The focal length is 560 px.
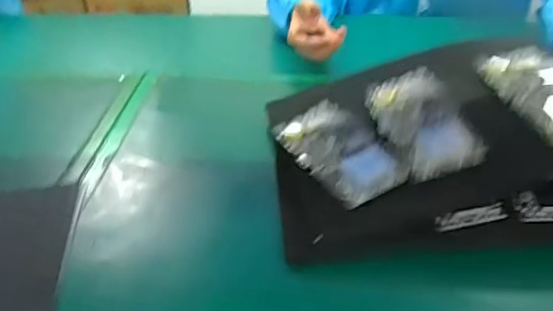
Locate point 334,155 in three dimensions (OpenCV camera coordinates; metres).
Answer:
(0.056, 0.000, 0.542)

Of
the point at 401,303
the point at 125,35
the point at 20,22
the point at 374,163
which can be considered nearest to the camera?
the point at 401,303

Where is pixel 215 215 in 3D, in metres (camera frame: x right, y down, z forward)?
(-0.062, 0.061, 0.567)

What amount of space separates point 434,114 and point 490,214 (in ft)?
0.377

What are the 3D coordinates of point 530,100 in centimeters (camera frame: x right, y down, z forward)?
(24.1, -5.2, 53.1)

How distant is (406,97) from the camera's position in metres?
0.574

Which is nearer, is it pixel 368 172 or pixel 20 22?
pixel 368 172

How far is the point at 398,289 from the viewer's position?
1.554 feet

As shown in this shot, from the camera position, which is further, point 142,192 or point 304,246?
point 142,192

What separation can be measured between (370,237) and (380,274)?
0.032 m

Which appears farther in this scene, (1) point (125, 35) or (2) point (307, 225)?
(1) point (125, 35)

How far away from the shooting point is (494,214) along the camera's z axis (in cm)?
49.5

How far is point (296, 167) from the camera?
1.791ft

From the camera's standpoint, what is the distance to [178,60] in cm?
146.5

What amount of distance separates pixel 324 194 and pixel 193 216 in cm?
14.2

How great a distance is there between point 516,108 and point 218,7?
103.4 cm

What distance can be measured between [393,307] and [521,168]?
170 millimetres

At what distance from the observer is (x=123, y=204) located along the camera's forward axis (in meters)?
0.557

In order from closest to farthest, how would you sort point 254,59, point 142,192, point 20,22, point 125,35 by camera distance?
point 142,192 < point 20,22 < point 125,35 < point 254,59

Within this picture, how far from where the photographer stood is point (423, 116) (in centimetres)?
55.6

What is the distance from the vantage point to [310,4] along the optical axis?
2.388 feet

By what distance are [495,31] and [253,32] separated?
707 mm

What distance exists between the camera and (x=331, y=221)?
0.485 m
